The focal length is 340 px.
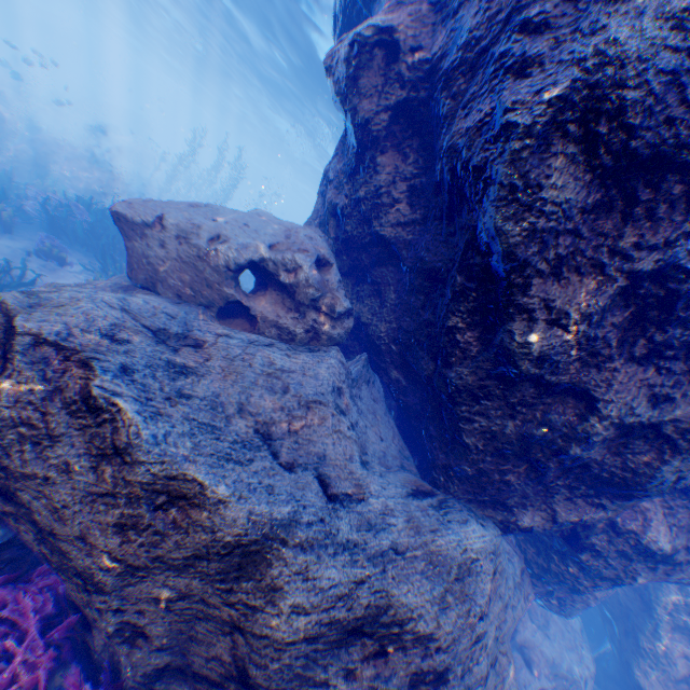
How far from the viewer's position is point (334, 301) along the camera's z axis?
17.3 ft

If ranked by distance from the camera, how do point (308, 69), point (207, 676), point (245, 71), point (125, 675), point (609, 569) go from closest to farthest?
point (207, 676) < point (125, 675) < point (609, 569) < point (308, 69) < point (245, 71)

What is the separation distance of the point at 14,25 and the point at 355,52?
209 feet

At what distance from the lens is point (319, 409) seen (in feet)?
14.6

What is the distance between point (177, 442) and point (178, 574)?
116cm

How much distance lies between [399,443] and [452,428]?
1949 millimetres

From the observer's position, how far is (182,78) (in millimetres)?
43688

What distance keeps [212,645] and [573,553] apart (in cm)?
548

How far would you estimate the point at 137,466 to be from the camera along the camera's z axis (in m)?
2.90

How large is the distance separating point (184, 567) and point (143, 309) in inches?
115

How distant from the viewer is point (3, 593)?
11.7 ft

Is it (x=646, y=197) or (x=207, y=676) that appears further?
(x=207, y=676)

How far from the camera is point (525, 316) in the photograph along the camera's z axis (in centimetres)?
297

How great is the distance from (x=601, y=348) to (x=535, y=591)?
240 inches

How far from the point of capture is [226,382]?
13.3 ft

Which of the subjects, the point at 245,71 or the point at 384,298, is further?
the point at 245,71

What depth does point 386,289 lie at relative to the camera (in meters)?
5.47

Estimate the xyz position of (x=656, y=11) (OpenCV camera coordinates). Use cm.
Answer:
(200, -214, 221)

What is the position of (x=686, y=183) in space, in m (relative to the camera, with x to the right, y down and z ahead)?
(2.47, -1.17, 2.50)

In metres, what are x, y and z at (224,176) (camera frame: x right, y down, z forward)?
(-21.83, -30.64, 62.66)

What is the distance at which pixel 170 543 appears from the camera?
2.97m

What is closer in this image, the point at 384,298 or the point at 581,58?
the point at 581,58

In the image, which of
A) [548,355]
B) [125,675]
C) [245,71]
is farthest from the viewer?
[245,71]
